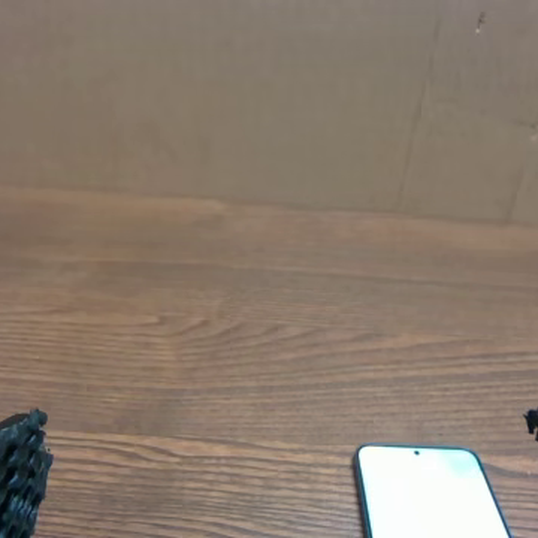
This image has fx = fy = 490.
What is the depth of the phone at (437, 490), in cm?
28.4
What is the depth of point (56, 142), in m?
0.588
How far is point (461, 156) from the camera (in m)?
0.594
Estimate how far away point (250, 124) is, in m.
0.577
